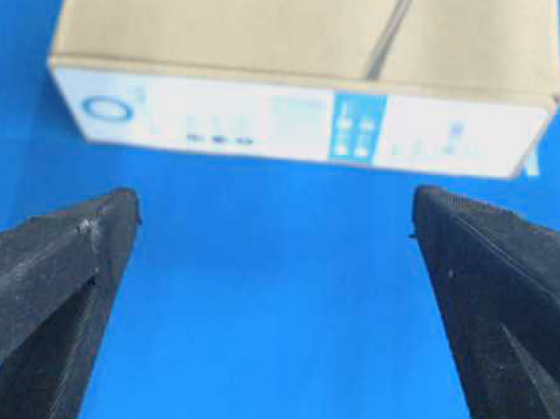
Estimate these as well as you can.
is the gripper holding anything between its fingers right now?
no, it's empty
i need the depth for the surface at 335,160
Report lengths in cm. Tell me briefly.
It's 37.1 cm away.
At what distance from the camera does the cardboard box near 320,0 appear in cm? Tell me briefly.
Maybe 32.0 cm.
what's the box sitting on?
the box is sitting on a blue surface.
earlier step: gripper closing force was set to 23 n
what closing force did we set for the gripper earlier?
the gripper closing force was set to 23 n.
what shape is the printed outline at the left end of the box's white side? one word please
oval
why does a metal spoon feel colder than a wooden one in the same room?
metal conducts heat away from your hand faster than wood does.
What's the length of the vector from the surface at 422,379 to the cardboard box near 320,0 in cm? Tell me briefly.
About 16.4 cm, straight-line.
